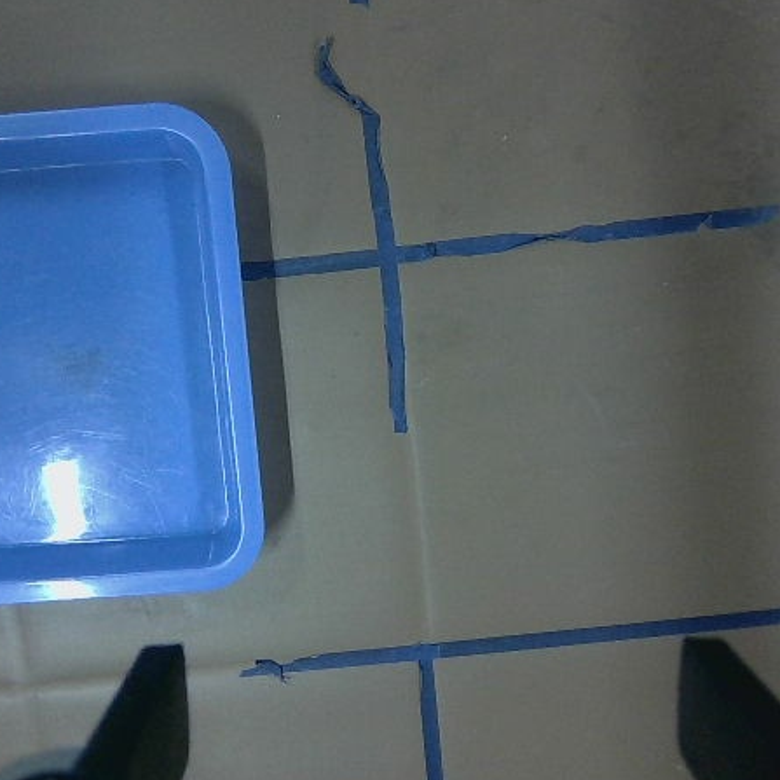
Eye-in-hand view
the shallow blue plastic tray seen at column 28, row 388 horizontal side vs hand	left
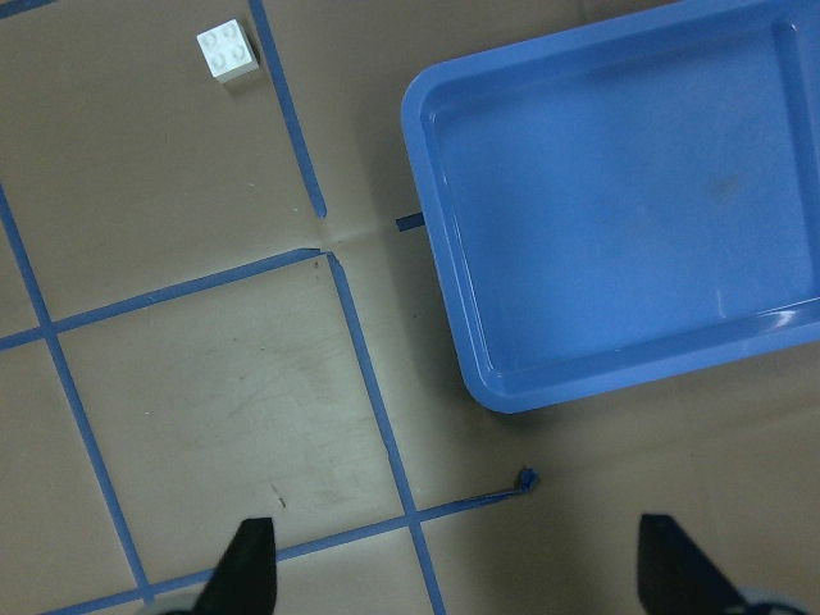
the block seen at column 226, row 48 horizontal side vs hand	left
